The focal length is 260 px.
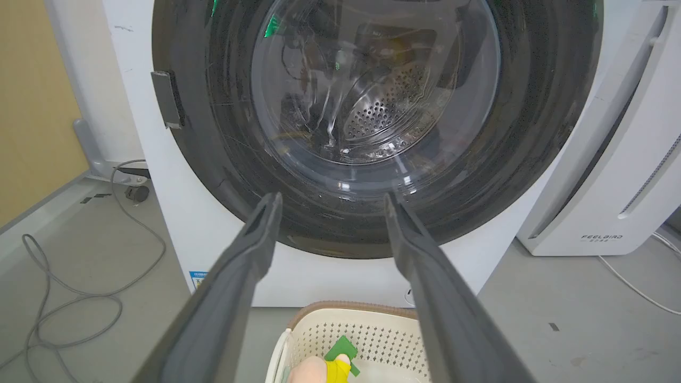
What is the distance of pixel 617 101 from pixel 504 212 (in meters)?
0.422

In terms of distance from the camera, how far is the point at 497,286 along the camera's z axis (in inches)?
26.72

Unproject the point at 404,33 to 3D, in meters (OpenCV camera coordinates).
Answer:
(0.085, -0.190, 0.317)

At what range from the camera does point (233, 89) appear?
311mm

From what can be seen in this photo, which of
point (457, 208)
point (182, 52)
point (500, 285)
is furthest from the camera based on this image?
point (500, 285)

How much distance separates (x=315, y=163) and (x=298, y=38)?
0.560 feet

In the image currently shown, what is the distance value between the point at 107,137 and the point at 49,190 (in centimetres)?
24.1

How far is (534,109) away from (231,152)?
14.99 inches

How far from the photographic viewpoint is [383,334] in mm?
455

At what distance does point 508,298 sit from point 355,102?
2.134ft

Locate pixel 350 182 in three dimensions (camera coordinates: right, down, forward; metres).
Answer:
(0.021, -0.004, 0.411)

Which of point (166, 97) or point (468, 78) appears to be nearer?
point (166, 97)

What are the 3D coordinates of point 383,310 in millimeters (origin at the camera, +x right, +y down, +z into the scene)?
(79, 214, 437)

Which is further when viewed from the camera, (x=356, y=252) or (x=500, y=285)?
(x=500, y=285)

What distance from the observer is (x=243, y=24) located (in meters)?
0.277

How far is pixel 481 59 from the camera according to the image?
0.318m

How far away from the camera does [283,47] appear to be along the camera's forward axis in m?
0.314

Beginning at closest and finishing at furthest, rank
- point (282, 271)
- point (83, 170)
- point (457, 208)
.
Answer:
point (457, 208), point (282, 271), point (83, 170)

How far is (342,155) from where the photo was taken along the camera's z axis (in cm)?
40.7

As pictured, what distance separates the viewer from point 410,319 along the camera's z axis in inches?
16.99

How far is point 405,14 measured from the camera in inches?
11.81

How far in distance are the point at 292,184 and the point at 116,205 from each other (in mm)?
812

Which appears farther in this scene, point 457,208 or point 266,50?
point 457,208
